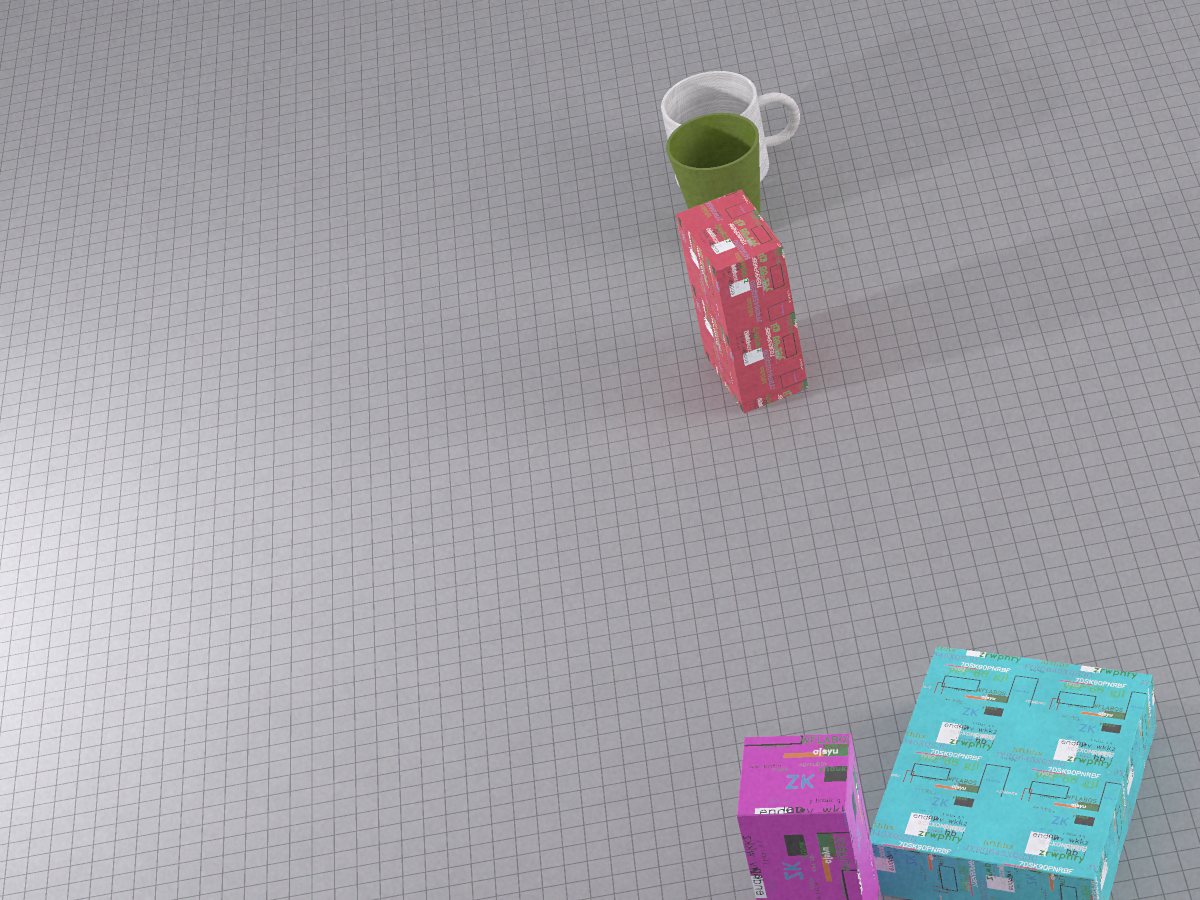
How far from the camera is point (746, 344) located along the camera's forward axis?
2348 millimetres

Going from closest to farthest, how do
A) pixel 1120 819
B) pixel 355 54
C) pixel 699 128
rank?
pixel 1120 819
pixel 699 128
pixel 355 54

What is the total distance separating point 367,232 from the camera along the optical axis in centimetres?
268.8

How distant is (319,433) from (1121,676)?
31.51 inches

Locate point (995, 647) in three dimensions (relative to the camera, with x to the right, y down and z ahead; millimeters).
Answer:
(306, 153, 2144)

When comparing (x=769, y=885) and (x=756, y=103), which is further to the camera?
(x=756, y=103)

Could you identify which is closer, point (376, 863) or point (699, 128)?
point (376, 863)

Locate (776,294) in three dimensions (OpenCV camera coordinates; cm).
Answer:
(14.8, -13.0, 232.6)

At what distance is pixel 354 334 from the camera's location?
101.39 inches

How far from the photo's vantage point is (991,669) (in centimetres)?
205.0

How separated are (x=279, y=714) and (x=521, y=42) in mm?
925

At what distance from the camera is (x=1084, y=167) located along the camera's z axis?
255.7cm

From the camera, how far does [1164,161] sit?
254.2 cm

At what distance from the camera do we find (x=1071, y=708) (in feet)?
6.590

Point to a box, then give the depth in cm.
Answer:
(1014, 780), 197.0 cm

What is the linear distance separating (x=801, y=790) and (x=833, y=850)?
0.046m

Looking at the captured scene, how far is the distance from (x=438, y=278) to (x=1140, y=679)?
2.864 feet

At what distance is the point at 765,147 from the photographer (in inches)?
103.60
